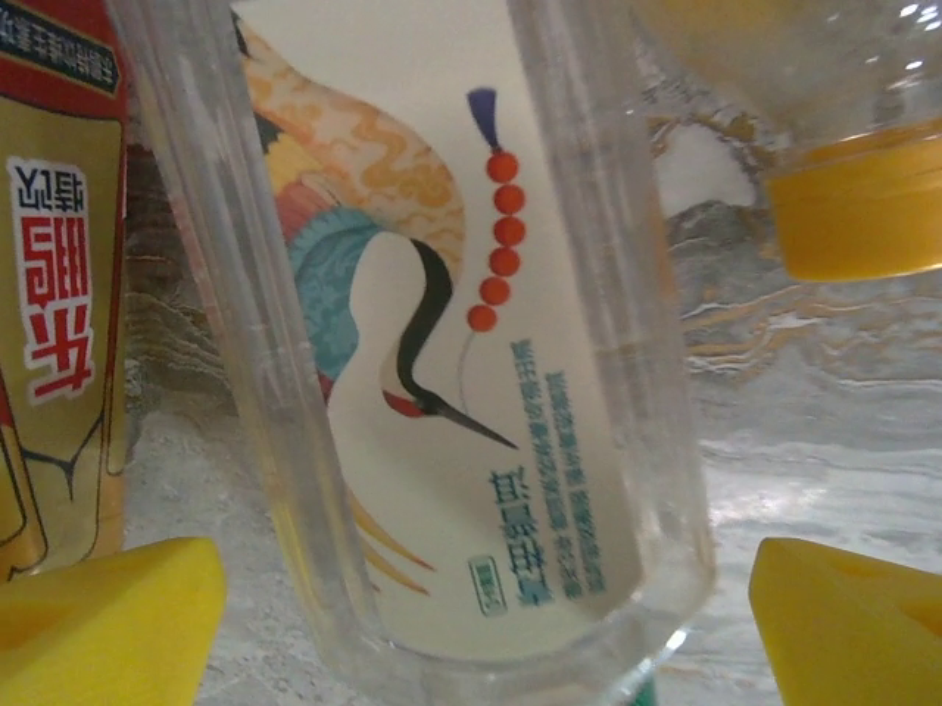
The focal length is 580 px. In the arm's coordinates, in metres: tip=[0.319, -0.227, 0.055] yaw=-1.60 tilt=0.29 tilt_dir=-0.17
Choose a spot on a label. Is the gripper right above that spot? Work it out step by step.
Label: at (420, 216)
Where the gripper would land: (486, 571)
Error right in the image ≈ -0.008 m
Error up in the image ≈ 0.054 m
Image right, in the arm's axes = (cos(yaw), sin(yaw)) = (cos(-1.60), sin(-1.60)) = (-0.029, -1.000)
Image up, in the arm's axes = (-sin(yaw), cos(yaw)) = (1.000, -0.029)
Move = error right × image right + error up × image up = -0.008 × (-0.029, -1.000) + 0.054 × (1.000, -0.029) = (0.054, 0.006) m
Goal = tip + move = (0.319, -0.227) + (0.054, 0.006) = (0.373, -0.221) m
Length of the move = √(0.054² + 0.006²) = 0.054 m
Lined up (within 0.02 m)? 0.054 ≥ 0.02, so no
